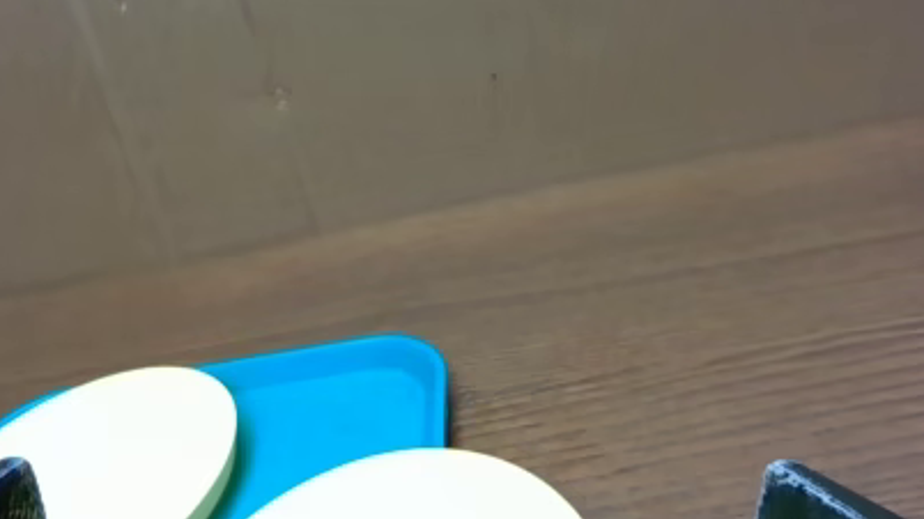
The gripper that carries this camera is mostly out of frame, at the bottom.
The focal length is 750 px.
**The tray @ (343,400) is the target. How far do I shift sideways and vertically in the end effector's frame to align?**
0.031 m to the left and 0.191 m down.

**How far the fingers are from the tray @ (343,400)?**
Roughly 0.331 m.

